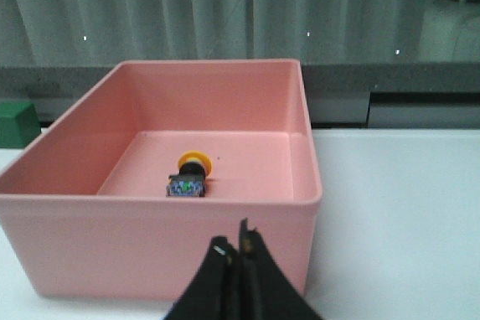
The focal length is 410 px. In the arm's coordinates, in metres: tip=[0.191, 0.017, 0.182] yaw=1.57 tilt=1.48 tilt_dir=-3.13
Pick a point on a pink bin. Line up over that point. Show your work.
Pink bin: pixel (93, 228)
Spot straight below the gripper: below the picture
Offset right in the picture ≈ -0.110 m
Offset up in the picture ≈ 0.155 m
Picture right, in the arm's axes = (cos(yaw), sin(yaw)) = (cos(1.57), sin(1.57)) = (0.001, 1.000)
Picture up, in the arm's axes = (-sin(yaw), cos(yaw)) = (-1.000, 0.001)
Move = offset right * picture right + offset up * picture up = -0.110 * (0.001, 1.000) + 0.155 * (-1.000, 0.001) = (-0.155, -0.110) m
New position = tip + move = (0.191, 0.017) + (-0.155, -0.110) = (0.036, -0.093) m
Distance to move = sqrt((-0.155)^2 + (-0.110)^2) = 0.190 m
Lined up already (within 0.02 m)? 0.190 >= 0.02, so no
